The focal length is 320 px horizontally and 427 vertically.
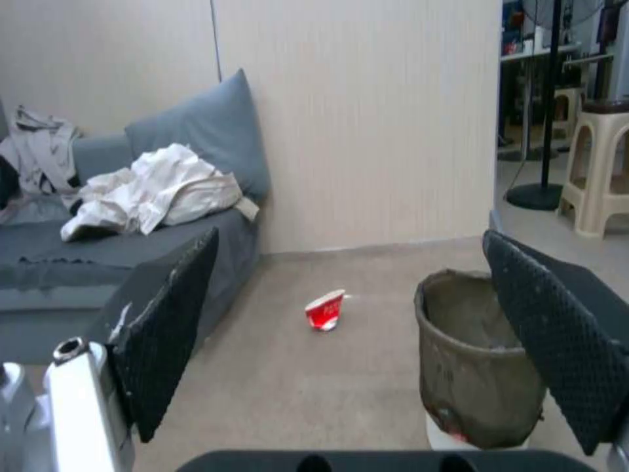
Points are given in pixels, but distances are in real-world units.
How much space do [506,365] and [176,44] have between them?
1.654 metres

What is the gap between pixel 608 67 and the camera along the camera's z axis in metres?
4.271

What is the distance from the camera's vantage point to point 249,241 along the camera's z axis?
1.437m

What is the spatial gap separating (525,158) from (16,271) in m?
3.465

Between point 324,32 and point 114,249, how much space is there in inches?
43.41

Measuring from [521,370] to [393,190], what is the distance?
3.777ft

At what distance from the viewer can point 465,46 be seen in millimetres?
1439

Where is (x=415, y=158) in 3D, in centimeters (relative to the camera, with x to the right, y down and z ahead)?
(49.3, -29.2, 156.4)

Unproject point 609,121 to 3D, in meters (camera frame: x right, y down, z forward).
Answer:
(1.267, -0.379, 1.374)

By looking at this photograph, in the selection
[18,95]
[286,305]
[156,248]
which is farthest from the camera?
[18,95]

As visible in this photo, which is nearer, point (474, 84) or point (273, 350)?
point (273, 350)

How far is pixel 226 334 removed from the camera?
1.162 metres

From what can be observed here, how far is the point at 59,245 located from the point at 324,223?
43.40 inches

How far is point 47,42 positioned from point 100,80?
0.949 feet

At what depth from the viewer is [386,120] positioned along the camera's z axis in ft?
5.044

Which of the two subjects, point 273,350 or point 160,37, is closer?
point 273,350

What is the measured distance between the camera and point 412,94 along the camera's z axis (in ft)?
4.929

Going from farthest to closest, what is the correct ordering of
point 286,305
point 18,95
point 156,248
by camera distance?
point 18,95 > point 286,305 > point 156,248

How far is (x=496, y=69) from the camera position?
1.439 meters

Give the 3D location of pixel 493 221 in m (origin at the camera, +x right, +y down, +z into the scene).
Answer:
(0.868, -0.065, 1.558)

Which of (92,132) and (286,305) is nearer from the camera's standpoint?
(286,305)

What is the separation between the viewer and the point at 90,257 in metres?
1.015

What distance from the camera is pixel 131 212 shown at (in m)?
1.184
